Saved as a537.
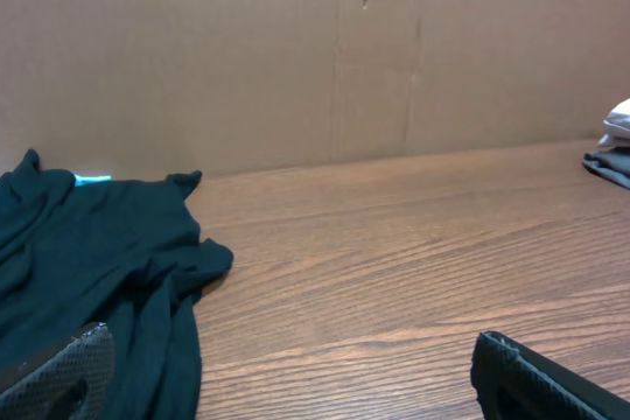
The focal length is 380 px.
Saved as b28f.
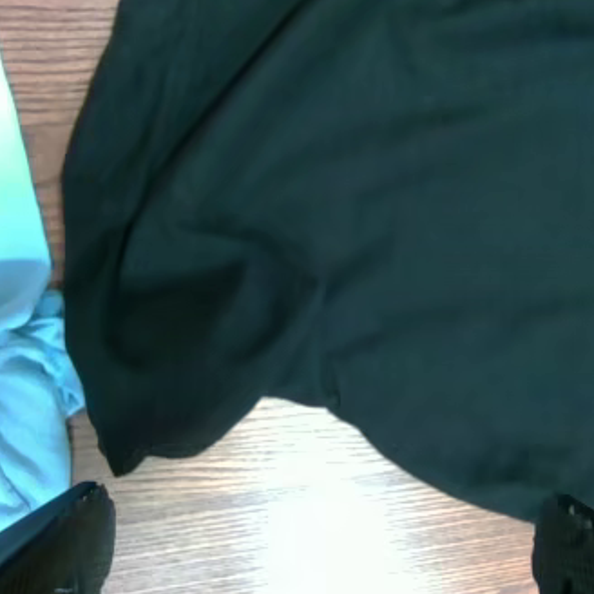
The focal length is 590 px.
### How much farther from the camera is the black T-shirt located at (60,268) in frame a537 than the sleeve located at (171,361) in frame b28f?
9.4 cm

